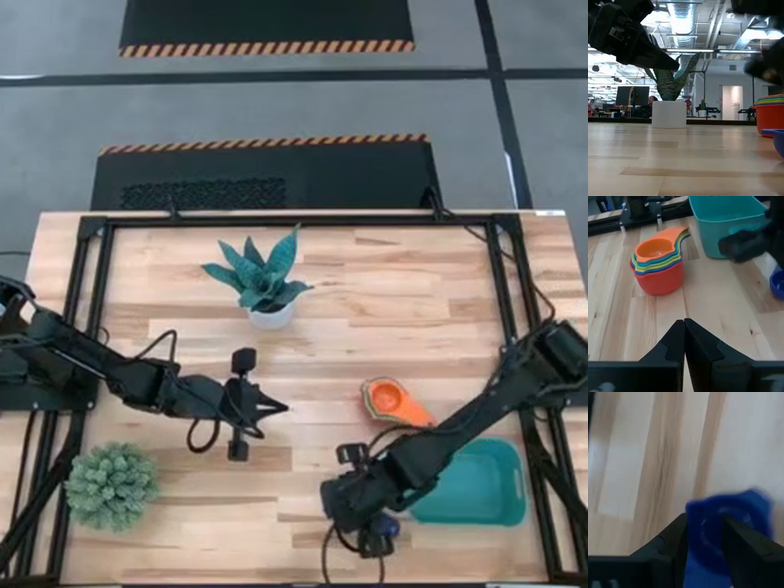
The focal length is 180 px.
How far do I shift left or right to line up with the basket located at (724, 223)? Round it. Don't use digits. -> right eight centimetres
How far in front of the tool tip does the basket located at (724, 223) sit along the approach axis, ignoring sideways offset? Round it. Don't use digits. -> nineteen centimetres
